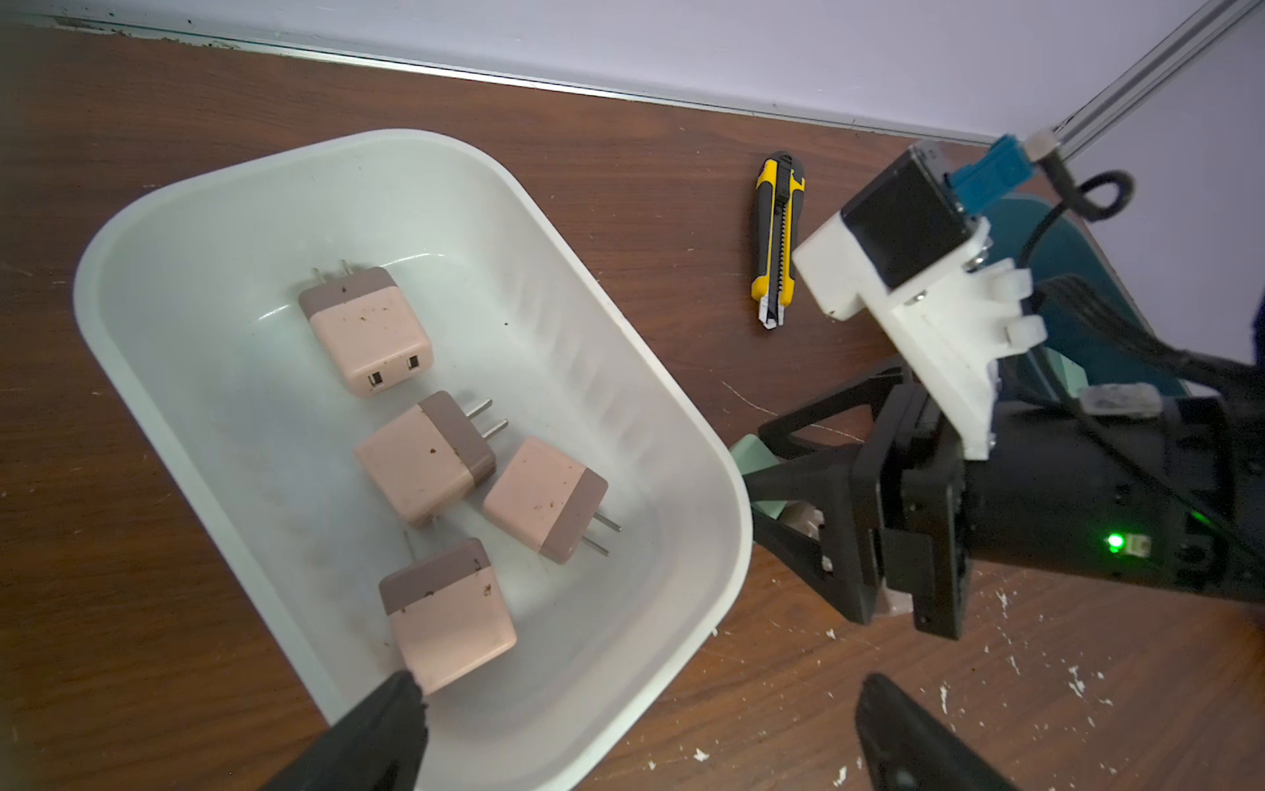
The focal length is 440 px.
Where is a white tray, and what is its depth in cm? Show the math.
Pixel: (195, 270)
Edges: (256, 161), (621, 734)
Size in the image = √((621 - 256)² + (734 - 161)²) = 679 px
True size ≈ 24.7 cm
Depth = focal length · true size / size in the image = 440 · 24.7 / 679 = 16.0 cm
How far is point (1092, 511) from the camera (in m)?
0.130
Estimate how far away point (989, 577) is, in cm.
30.8
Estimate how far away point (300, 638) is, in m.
0.125
